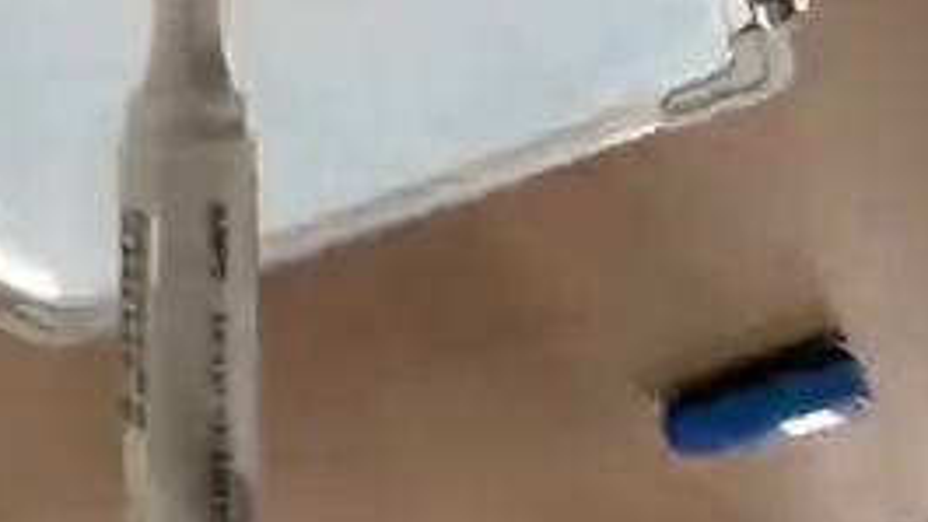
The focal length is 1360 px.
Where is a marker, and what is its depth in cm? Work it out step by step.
Pixel: (187, 155)
Edge pixels: (124, 457), (257, 457)
Size in pixels = 257 − 124 = 133 px
True size ≈ 1.4 cm
Depth = focal length × true size / size in pixels = 1360 × 1.4 / 133 = 14.3 cm
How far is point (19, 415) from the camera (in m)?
0.64
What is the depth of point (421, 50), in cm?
41.2
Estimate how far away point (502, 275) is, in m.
0.59
